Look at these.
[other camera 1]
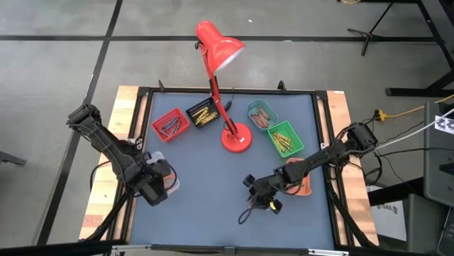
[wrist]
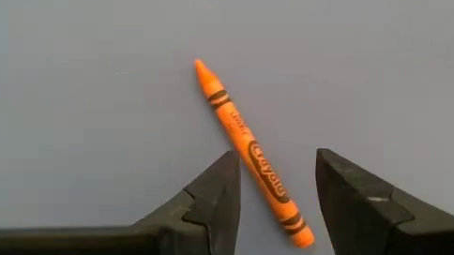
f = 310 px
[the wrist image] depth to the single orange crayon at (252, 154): 12.8 cm
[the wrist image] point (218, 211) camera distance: 6.9 cm
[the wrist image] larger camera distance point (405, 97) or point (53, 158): Point (405, 97)
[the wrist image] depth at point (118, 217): 12.2 cm
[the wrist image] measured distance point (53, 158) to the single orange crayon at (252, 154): 7.9 cm
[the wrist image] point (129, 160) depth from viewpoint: 12.7 cm
